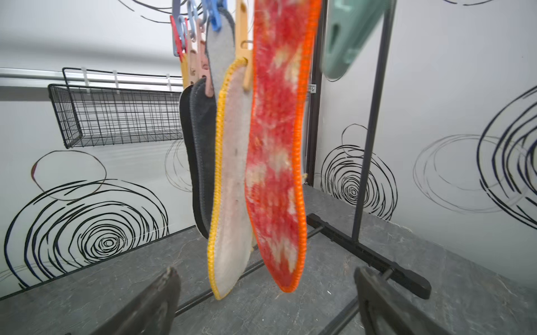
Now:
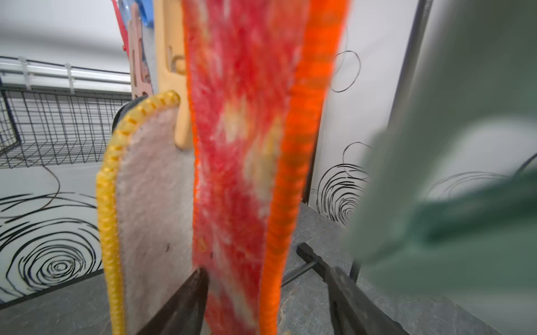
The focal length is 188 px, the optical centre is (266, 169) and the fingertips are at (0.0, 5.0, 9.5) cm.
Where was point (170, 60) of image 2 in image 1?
[241, 46]
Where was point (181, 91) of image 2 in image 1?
[248, 57]
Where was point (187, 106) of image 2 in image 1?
[251, 65]
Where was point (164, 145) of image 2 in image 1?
[240, 85]
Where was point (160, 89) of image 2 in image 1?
[236, 57]
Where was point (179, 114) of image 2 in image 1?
[246, 69]
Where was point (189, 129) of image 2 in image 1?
[251, 77]
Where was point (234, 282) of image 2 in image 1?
[276, 149]
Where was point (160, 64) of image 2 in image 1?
[237, 45]
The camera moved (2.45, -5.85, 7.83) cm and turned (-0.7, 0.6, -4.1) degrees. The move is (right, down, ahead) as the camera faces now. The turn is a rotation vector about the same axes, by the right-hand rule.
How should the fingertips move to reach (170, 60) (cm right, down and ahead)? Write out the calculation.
In image 1: (241, 46)
Lens distortion: small
Corrected for the turn = (241, 46) rotated by (0.7, -0.6, 4.1) degrees = (248, 41)
Disparity in x = 248 - 170 = 78 px
Pixels from centre = 248 - 266 = -18 px
Depth = (focal length * move right - pixels from centre * move ahead) / disparity = (188 * 2.45 - (-18) * 7.83) / 78 = (460.6 - (-140.94)) / 78 = 601.54 / 78 = 7.7 cm
Right of the camera ≈ -4.0 cm
Down from the camera ≈ -4.2 cm
Offset = (right, down, depth) - fingertips = (-4.0, -4.2, 7.7) - (0.0, 5.0, 9.5) = (-4.0, -9.2, -1.8) cm
Would closing now pinch that exact spot? no
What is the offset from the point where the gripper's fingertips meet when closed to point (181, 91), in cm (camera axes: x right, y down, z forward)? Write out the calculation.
In image 1: (248, 57)
Lens distortion: small
Corrected for the turn = (248, 57) rotated by (0.7, -0.6, 4.1) degrees = (254, 53)
Disparity in x = 254 - 181 = 73 px
Pixels from centre = 254 - 266 = -12 px
Depth = (focal length * move right - pixels from centre * move ahead) / disparity = (188 * 2.45 - (-12) * 7.83) / 73 = (460.6 - (-93.96)) / 73 = 554.56 / 73 = 7.6 cm
Right of the camera ≈ -3.4 cm
Down from the camera ≈ -3.0 cm
Offset = (right, down, depth) - fingertips = (-3.4, -3.0, 7.6) - (0.0, 5.0, 9.5) = (-3.4, -8.0, -1.9) cm
Would closing now pinch that exact spot? no
